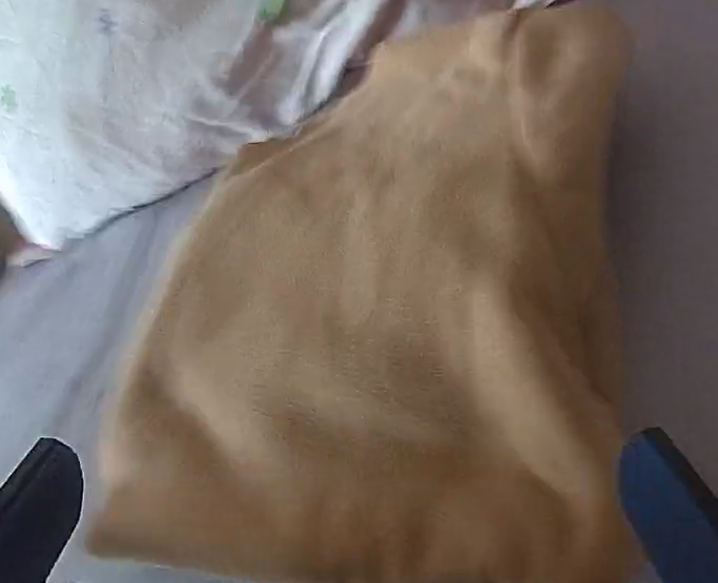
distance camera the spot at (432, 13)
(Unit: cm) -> About 34cm.
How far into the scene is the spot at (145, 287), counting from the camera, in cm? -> About 43cm.
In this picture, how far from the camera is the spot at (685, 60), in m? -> About 0.24m.
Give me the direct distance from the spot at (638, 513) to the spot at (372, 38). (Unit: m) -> About 0.32m.
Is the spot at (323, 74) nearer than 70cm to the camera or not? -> Yes.
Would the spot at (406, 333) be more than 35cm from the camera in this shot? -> No.
